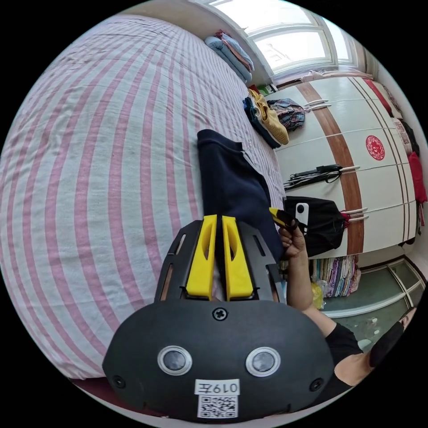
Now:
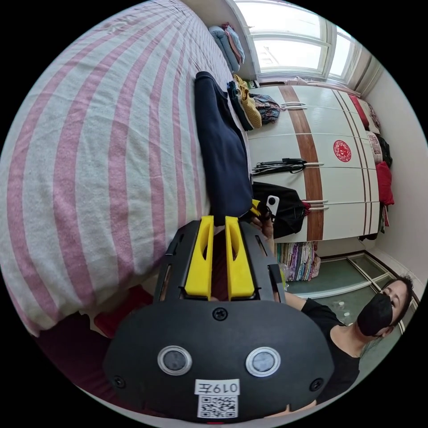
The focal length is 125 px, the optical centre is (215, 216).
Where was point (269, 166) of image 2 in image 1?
[303, 177]
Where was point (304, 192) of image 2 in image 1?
[343, 202]
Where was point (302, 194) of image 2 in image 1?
[341, 204]
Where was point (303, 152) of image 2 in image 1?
[337, 156]
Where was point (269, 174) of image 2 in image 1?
[303, 186]
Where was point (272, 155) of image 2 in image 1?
[305, 164]
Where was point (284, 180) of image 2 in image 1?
[320, 191]
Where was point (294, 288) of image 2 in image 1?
[331, 305]
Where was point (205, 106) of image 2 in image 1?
[213, 193]
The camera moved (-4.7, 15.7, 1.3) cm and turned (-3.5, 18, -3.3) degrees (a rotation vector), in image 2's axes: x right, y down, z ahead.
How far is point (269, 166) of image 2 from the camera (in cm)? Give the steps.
Match in image 1: (303, 177)
Lens distortion: too large to triangulate
Depth by eye ≈ 156.1 cm
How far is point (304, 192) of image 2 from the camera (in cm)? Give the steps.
Match in image 1: (343, 202)
Lens distortion: too large to triangulate
Depth by eye ≈ 146.1 cm
